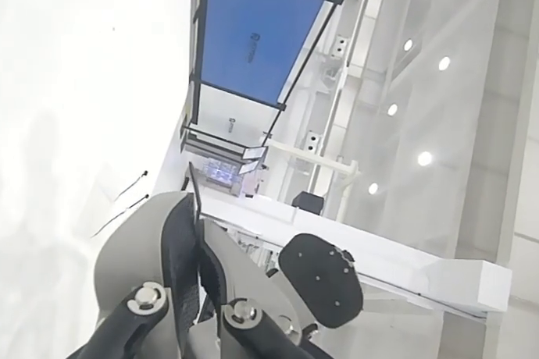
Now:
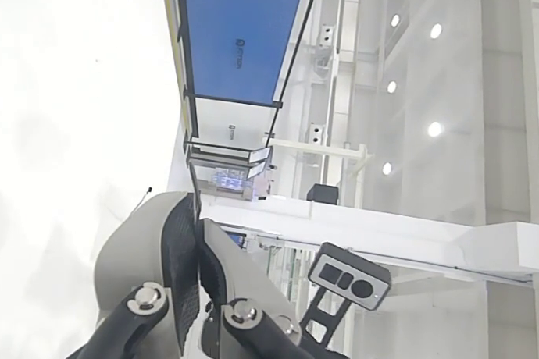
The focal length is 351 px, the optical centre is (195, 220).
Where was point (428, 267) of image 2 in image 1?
[394, 289]
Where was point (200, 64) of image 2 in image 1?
[211, 50]
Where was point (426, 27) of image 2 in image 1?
[436, 58]
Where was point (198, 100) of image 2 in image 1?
[204, 87]
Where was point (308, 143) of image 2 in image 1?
[302, 149]
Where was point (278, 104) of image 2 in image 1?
[281, 106]
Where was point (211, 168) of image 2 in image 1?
[204, 158]
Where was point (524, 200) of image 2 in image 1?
[494, 241]
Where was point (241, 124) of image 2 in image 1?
[242, 119]
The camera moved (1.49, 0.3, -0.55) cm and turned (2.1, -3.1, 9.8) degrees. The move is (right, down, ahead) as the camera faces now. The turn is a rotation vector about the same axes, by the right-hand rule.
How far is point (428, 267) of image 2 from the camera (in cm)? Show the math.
Same point in image 1: (394, 289)
Lens distortion: small
Without the rotation = (394, 289) rotated by (-2.1, 3.1, -9.8) degrees = (432, 267)
Parallax in x = 432 - 428 = 4 px, too small to triangulate
Estimated depth ~ 383.1 cm
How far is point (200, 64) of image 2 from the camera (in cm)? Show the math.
Same point in image 1: (211, 50)
Lens distortion: small
Without the rotation = (211, 50) rotated by (-2.1, 3.1, -9.8) degrees = (202, 63)
Parallax in x = 202 - 200 = 2 px, too small to triangulate
Estimated depth ~ 303.5 cm
